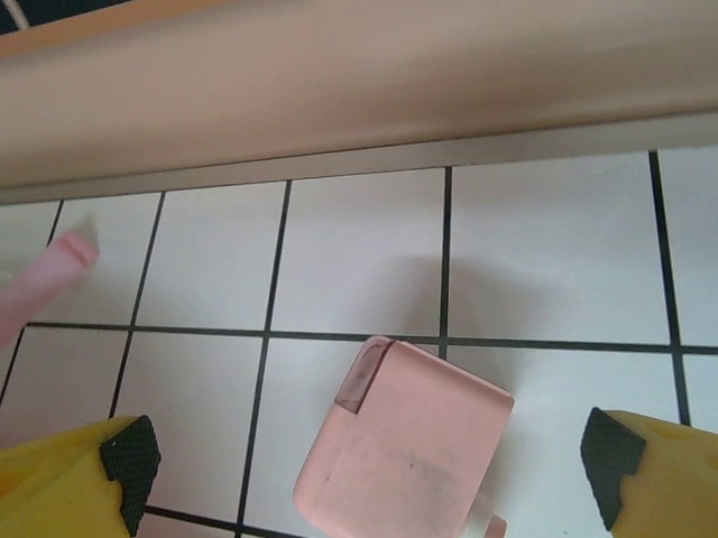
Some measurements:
### I'm checking: the small pink box-like case seen at (410, 448) further than 10 centimeters from the camera?
yes

### Tell me the distance between the beige back wall ledge seen at (359, 91) and the spot at (346, 387). Measure in centimeters. Number only.
15.2

### How far away from the viewer does the beige back wall ledge seen at (359, 91) sit? Measure in centimeters. Number only.
23.2

